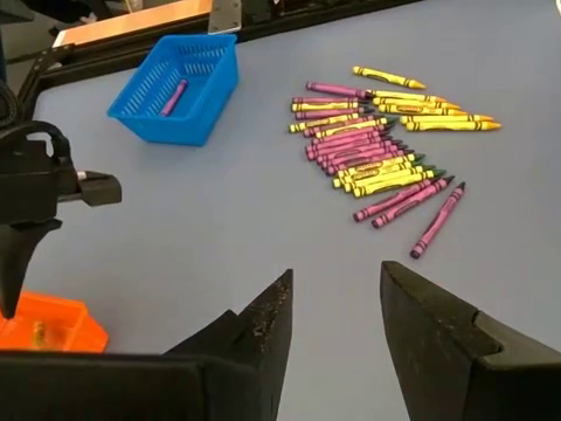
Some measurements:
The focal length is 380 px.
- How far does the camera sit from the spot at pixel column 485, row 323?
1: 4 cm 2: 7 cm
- 2
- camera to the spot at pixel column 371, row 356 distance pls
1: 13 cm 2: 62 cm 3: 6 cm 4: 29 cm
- 4
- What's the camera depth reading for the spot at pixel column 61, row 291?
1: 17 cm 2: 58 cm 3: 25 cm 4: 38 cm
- 4
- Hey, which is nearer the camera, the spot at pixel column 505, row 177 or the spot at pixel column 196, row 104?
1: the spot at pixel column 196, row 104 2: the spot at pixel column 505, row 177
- 2
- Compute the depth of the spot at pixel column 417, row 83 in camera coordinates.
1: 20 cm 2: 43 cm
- 2
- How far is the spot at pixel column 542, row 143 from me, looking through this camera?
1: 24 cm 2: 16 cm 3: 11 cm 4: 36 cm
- 4
